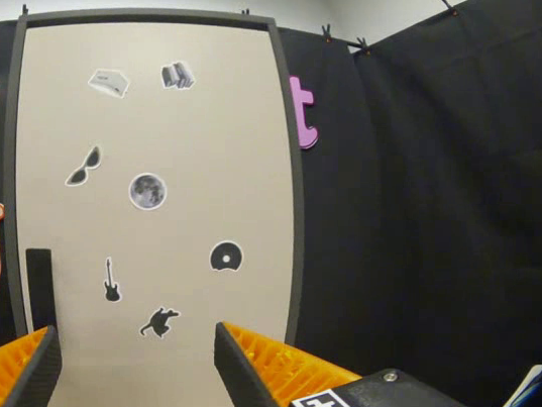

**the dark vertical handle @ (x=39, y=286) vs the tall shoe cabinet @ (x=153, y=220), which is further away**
The tall shoe cabinet.

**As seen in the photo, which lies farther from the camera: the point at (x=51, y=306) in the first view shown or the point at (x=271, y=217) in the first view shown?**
The point at (x=271, y=217) in the first view shown.

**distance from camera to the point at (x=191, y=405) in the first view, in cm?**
38.3 cm.

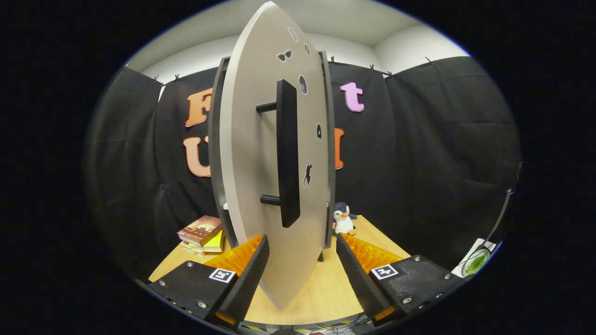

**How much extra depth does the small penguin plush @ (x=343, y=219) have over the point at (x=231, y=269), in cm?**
63.9 cm.

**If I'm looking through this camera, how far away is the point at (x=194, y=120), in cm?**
71.9 cm.

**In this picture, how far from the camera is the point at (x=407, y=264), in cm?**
6.6 cm.

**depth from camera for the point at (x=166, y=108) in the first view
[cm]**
36.6 cm.

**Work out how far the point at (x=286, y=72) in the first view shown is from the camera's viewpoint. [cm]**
45.0 cm.

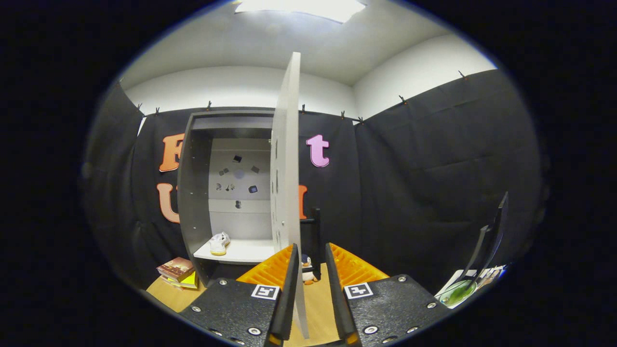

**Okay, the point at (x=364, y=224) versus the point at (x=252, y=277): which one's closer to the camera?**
The point at (x=252, y=277).

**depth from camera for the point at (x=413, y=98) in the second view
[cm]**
74.4 cm.

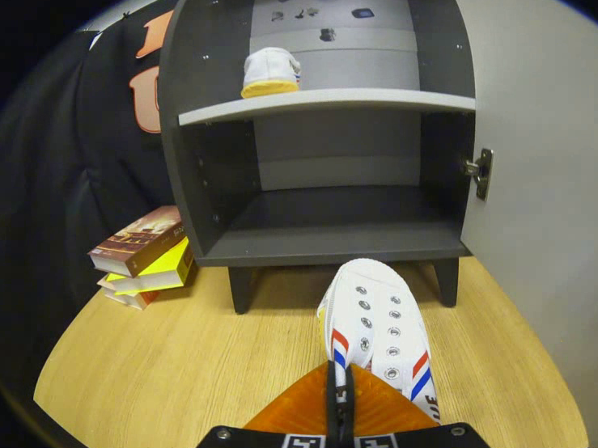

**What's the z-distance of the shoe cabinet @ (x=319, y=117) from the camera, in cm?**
46.6 cm.

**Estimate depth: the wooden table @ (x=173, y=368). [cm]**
26.8 cm.

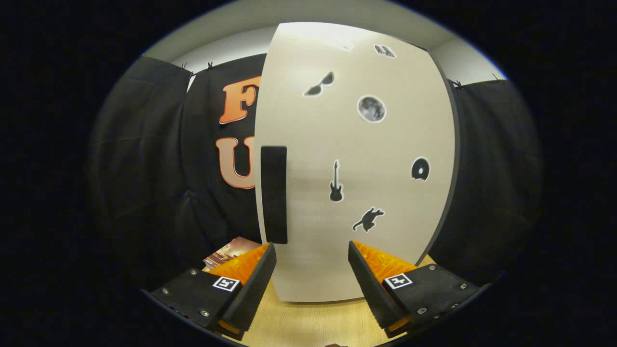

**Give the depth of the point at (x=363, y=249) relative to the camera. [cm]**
13.0 cm.

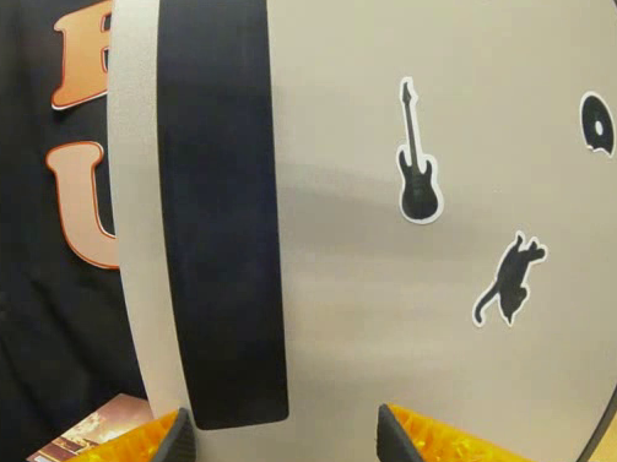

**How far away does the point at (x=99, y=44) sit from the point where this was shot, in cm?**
65.0 cm.

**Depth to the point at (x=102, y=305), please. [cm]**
67.2 cm.

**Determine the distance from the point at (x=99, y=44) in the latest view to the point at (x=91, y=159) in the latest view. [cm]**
28.5 cm.

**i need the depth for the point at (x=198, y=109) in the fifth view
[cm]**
60.9 cm.

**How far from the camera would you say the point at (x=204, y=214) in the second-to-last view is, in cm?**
68.0 cm.

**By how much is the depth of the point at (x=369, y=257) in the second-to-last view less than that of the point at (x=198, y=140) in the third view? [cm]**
43.2 cm.

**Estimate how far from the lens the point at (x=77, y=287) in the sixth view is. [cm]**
66.6 cm.

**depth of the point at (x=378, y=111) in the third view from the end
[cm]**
44.2 cm.

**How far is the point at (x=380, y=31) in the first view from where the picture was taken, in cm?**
165.4 cm.

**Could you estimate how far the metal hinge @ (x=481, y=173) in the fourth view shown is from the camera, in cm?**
20.3 cm.

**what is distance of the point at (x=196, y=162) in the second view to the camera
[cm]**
74.8 cm.

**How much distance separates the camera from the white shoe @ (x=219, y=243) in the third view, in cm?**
45.8 cm.

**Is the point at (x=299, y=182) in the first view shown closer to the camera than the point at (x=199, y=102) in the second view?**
Yep.

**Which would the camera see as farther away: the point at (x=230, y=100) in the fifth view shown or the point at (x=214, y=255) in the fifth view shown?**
The point at (x=230, y=100) in the fifth view shown.

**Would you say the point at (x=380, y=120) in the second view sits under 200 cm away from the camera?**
Yep.

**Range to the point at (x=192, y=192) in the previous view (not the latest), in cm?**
64.9 cm.

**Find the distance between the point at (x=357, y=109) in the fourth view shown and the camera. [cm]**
44.7 cm.

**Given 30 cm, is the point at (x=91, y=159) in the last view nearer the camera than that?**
Nope.

